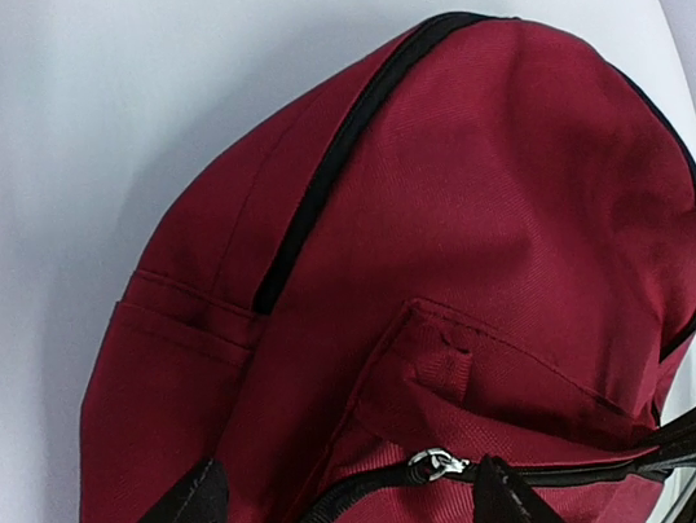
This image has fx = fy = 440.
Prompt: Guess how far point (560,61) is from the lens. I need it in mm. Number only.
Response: 163

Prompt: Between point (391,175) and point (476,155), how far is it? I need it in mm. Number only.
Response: 36

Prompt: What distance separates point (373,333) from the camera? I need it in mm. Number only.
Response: 134

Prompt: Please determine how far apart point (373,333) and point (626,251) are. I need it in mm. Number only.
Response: 177

